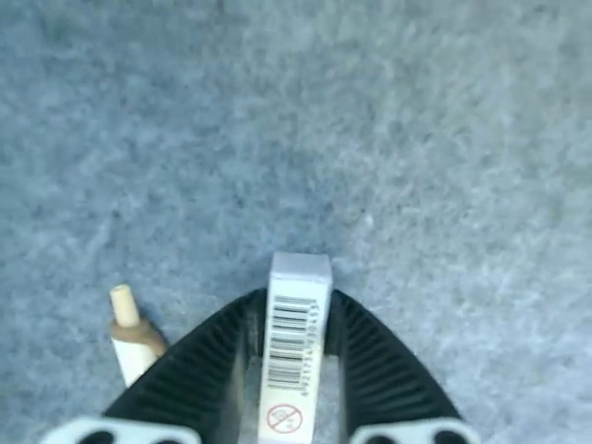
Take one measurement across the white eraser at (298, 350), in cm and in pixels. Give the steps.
Real size ~ 1.6 cm
Edges: (263, 347), (322, 352)
Size in the image = sqrt((322 - 263)**2 + (352 - 347)**2) = 59 px
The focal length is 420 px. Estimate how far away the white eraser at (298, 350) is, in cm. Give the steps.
Distance from the camera = focal length * real size / size in the image = 420 * 1.6 / 59 = 11.4 cm
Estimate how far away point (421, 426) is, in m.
0.075
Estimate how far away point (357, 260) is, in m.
0.119
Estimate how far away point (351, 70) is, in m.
0.103
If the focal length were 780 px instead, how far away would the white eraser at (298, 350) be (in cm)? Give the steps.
Distance from the camera = focal length * real size / size in the image = 780 * 1.6 / 59 = 21.2 cm
